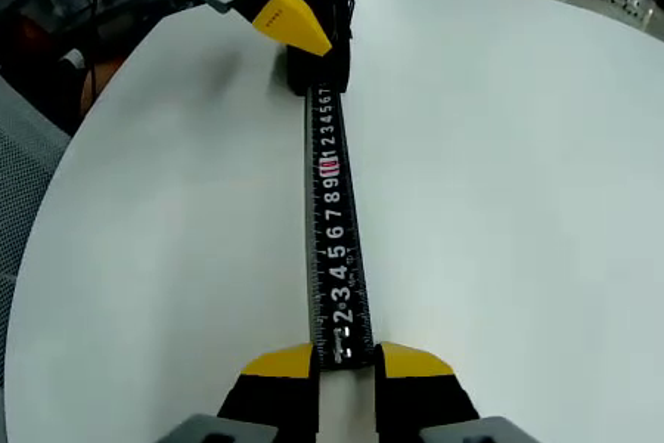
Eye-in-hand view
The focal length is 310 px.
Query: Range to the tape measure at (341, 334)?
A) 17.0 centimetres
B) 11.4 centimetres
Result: B
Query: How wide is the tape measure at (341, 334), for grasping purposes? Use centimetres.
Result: 2.3 centimetres.
